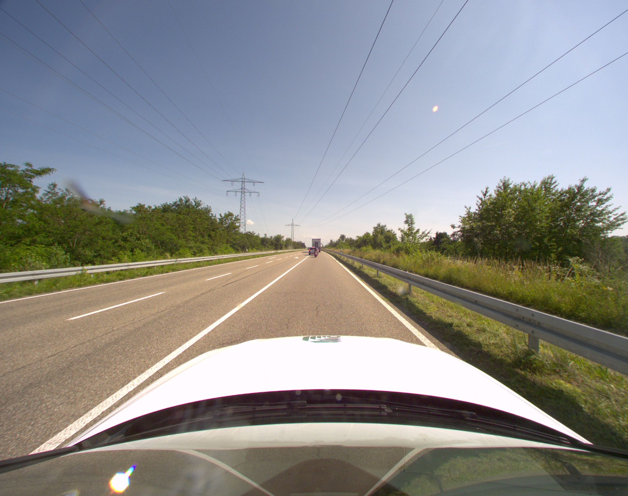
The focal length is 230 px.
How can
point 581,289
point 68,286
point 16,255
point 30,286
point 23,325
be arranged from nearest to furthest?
point 23,325
point 581,289
point 30,286
point 68,286
point 16,255

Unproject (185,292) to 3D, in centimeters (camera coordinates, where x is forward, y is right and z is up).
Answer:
(797, -450, -155)

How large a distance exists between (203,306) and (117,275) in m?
8.50

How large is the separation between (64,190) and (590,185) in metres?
41.4

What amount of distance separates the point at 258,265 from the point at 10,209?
50.1 ft

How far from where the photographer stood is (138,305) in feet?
20.6

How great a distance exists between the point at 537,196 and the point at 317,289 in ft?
64.7

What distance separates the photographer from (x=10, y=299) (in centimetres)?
728

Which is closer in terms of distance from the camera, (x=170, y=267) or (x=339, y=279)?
(x=339, y=279)

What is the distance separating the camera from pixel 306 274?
41.3 ft

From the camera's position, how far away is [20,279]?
8.04 metres

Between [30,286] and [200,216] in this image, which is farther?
[200,216]

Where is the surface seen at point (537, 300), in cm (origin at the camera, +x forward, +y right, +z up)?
(623, 582, -141)

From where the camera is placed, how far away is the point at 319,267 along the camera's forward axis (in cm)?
1663

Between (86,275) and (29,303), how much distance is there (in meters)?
3.65

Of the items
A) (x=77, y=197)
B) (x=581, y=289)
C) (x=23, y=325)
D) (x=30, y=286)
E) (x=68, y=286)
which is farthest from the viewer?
(x=77, y=197)

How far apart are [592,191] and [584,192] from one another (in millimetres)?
1477

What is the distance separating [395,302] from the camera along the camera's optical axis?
6.18 m

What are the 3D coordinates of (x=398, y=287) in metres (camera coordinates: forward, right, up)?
(7.78, 2.66, -1.35)

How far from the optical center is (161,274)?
13608 millimetres

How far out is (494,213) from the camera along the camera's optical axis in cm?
1916

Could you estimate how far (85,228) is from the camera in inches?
716
